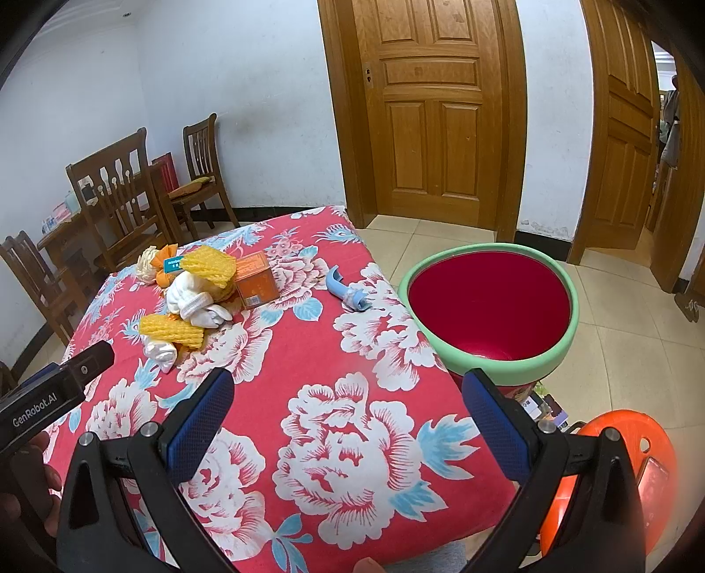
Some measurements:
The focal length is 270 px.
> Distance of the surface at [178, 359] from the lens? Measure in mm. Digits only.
253
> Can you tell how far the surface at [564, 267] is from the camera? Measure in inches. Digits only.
44.4
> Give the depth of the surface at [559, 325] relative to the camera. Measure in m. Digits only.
0.285
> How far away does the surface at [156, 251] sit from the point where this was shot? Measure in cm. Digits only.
37.9
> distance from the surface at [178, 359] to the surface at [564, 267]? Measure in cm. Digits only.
162.3
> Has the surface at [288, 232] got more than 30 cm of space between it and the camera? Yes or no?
yes
